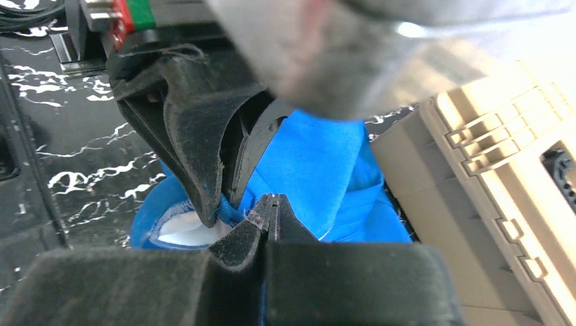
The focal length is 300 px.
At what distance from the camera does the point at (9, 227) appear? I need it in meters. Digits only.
0.313
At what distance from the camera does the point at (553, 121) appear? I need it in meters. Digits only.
0.389
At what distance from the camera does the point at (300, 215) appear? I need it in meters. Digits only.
0.369
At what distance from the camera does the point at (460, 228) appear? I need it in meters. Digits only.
0.423
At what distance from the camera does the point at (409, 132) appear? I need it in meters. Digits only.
0.434
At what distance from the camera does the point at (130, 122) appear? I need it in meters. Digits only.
0.140
